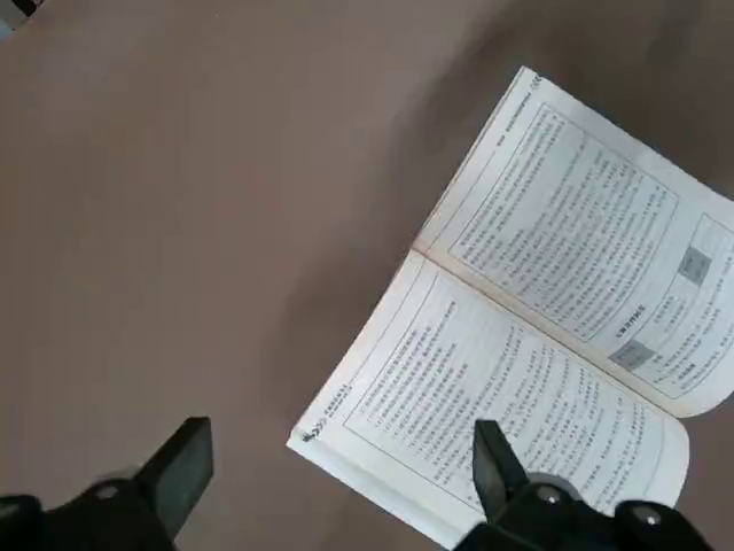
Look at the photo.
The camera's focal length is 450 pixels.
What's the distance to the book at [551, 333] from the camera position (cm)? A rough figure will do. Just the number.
32
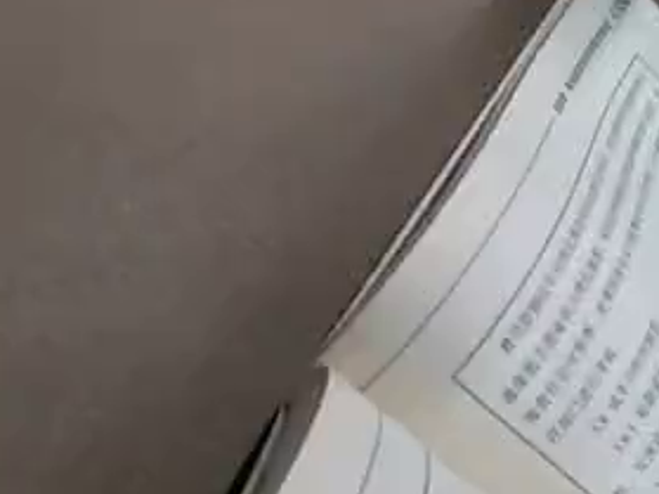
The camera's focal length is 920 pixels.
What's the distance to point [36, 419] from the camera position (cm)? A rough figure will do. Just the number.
16
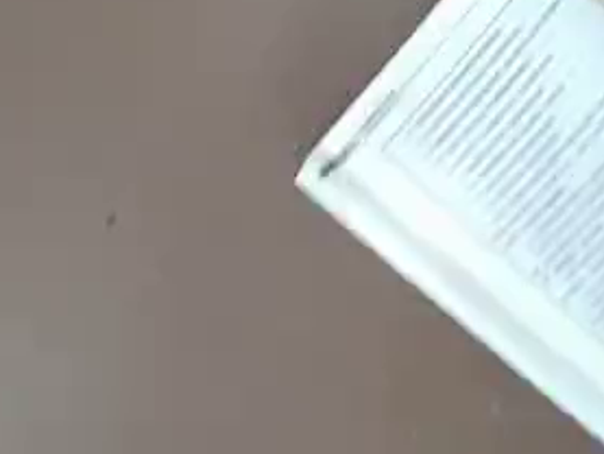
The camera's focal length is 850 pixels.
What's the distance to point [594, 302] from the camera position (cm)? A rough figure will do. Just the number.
42
